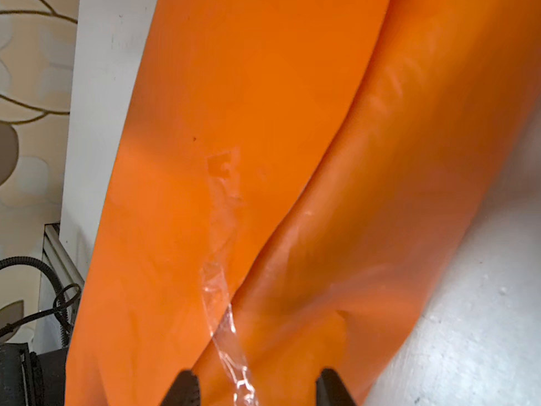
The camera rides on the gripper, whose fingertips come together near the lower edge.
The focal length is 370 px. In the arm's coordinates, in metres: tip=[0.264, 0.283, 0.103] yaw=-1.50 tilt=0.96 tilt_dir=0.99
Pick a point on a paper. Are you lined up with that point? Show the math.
Paper: pixel (259, 55)
Where the gripper would land, going straight down: (413, 317)
Offset right in the picture ≈ -0.011 m
Offset up in the picture ≈ 0.087 m
Picture right, in the arm's axes = (cos(yaw), sin(yaw)) = (cos(-1.50), sin(-1.50)) = (0.071, -0.997)
Picture up, in the arm's axes = (-sin(yaw), cos(yaw)) = (0.997, 0.071)
Move = offset right × picture right + offset up × picture up = -0.011 × (0.071, -0.997) + 0.087 × (0.997, 0.071) = (0.086, 0.017) m
Goal = tip + move = (0.264, 0.283) + (0.086, 0.017) = (0.350, 0.300) m
Length of the move = √(0.086² + 0.017²) = 0.088 m
Lined up (within 0.02 m)? 0.088 ≥ 0.02, so no
